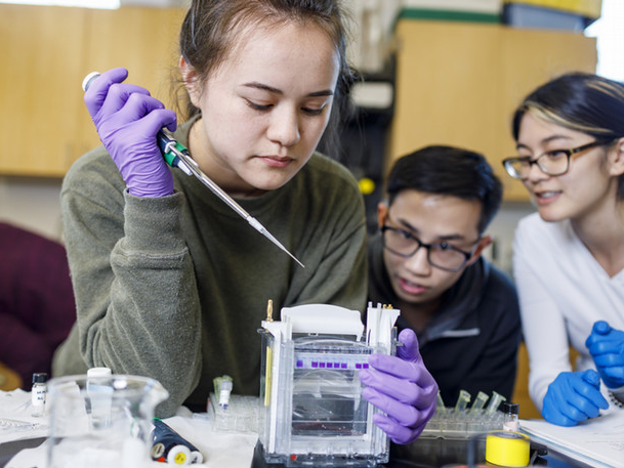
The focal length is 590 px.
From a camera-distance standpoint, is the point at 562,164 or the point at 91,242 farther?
the point at 562,164

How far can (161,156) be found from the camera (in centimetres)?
90

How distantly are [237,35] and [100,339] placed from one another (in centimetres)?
51

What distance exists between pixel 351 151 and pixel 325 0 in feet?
6.88

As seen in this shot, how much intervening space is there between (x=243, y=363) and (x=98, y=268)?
0.35 metres

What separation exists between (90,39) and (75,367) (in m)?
2.33

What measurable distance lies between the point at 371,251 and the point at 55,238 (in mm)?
2041

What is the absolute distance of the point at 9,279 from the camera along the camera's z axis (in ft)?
6.98

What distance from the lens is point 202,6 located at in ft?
3.30

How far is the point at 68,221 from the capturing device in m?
0.98

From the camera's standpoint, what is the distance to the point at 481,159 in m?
1.60

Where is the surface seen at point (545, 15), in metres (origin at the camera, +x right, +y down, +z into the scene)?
(1.21, -1.13, 3.09)

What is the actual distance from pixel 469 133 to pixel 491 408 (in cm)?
222

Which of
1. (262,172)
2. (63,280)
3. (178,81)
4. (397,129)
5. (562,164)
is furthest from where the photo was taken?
(397,129)

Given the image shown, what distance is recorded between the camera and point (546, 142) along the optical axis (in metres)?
1.45

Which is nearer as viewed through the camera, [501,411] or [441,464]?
[441,464]

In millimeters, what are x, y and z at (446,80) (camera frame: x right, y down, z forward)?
(690, -790, 3048)

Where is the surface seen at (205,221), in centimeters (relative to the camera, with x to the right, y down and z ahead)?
(-19, -2, 107)

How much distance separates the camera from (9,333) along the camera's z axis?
2007mm

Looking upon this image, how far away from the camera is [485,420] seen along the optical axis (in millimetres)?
958

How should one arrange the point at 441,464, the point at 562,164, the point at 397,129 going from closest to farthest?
the point at 441,464
the point at 562,164
the point at 397,129

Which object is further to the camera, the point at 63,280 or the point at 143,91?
the point at 63,280

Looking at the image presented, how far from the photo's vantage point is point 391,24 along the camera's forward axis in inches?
128
